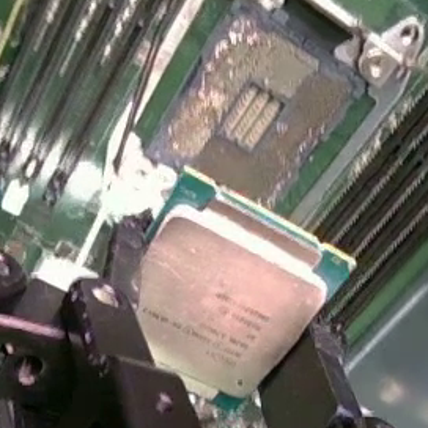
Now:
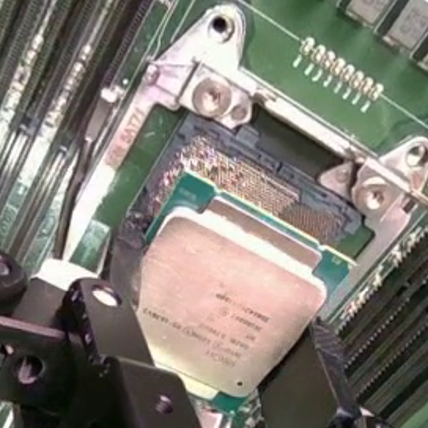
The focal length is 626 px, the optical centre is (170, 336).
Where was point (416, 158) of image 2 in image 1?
[408, 38]
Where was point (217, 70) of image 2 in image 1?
out of view
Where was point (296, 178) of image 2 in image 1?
[316, 50]
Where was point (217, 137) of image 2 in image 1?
[258, 16]
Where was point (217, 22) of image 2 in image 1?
out of view
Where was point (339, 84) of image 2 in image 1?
out of view
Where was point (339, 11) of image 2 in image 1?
out of view
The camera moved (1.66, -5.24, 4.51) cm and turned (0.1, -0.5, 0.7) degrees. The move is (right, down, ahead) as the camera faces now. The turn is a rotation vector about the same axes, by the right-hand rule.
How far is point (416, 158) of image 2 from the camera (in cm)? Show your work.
Same point in image 1: (408, 38)
Lens distortion: small
With the camera's turn undone = (408, 38) rotated by (-0.1, 0.5, -0.7) degrees = (410, 35)
Parallax in y = 35 - 158 = -123 px
Pixels from centre = 35 - 336 = -301 px
Depth = (focal length * move down - pixels from centre * move ahead) / parallax = (626 * (-5.24) - (-301) * 4.51) / (-123) = (-3280.24 - (-1357.51)) / (-123) = -1922.73 / (-123) = 15.6 cm
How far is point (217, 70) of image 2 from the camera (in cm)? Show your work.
Same point in image 1: out of view, so can't triangulate
Depth ≈ 13.8 cm
